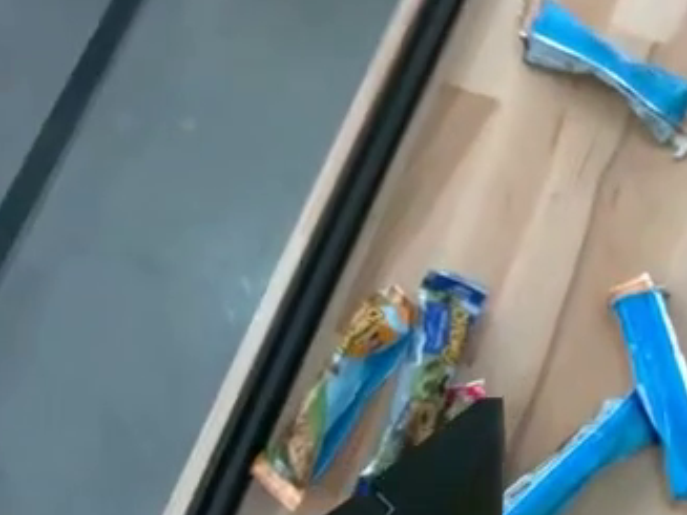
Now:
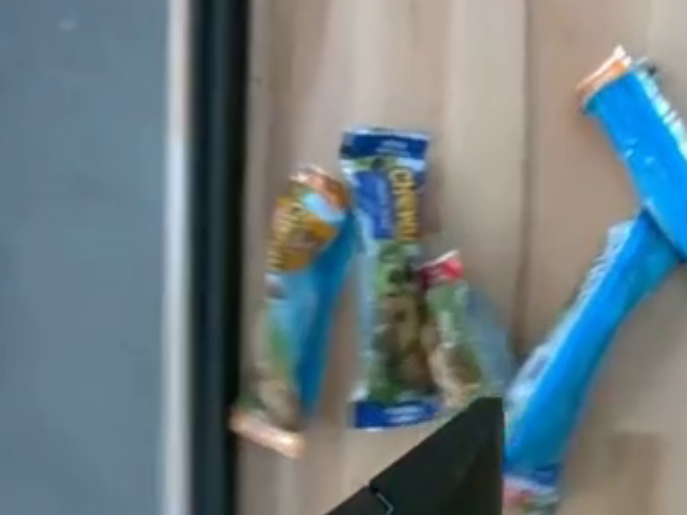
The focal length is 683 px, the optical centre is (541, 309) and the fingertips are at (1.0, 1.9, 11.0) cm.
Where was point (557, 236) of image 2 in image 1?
[563, 394]
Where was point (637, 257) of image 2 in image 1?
[621, 425]
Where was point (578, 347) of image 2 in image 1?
[555, 483]
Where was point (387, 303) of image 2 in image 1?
[417, 405]
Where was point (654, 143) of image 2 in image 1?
[654, 345]
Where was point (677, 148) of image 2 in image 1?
[671, 353]
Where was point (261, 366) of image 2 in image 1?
[300, 422]
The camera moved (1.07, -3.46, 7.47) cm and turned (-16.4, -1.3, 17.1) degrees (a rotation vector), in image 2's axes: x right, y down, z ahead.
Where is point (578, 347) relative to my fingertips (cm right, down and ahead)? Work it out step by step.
Match in image 1: (555, 483)
Lens distortion: small
Corrected for the turn = (555, 483) rotated by (16.4, 1.3, -17.1) degrees = (590, 273)
Shift in y = 273 - 347 = -74 px
Pixels from centre = 273 - 309 = -36 px
Depth = (focal length × move down - pixels from centre × move ahead) / shift = (683 × (-3.46) - (-36) × 7.47) / (-74) = (-2363.18 - (-268.92)) / (-74) = -2094.26 / (-74) = 28.3 cm
Right of the camera = (x - centre x) × depth / focal length = (578 - 541) × 28.3 / 683 = 1.5 cm
Down from the camera = (y - centre y) × depth / focal length = (347 - 309) × 28.3 / 683 = 1.6 cm
Offset = (right, down, depth) - fingertips = (1.5, 1.6, 28.3) - (1.0, 1.9, 11.0) = (0.5, -0.3, 17.3) cm
Between the fingers? no
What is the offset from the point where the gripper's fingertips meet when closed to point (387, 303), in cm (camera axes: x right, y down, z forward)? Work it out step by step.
Match in image 1: (417, 405)
Lens distortion: small
Corrected for the turn = (417, 405) rotated by (16.4, 1.3, -17.1) degrees = (438, 241)
Shift in y = 241 - 303 = -62 px
Pixels from centre = 241 - 309 = -68 px
Depth = (focal length × move down - pixels from centre × move ahead) / shift = (683 × (-3.46) - (-68) × 7.47) / (-62) = (-2363.18 - (-507.96)) / (-62) = -1855.22 / (-62) = 29.9 cm
Right of the camera = (x - centre x) × depth / focal length = (387 - 541) × 29.9 / 683 = -6.7 cm
Down from the camera = (y - centre y) × depth / focal length = (303 - 309) × 29.9 / 683 = -0.3 cm
Offset = (right, down, depth) - fingertips = (-6.7, -0.3, 29.9) - (1.0, 1.9, 11.0) = (-7.7, -2.2, 18.9) cm
Between the fingers? no
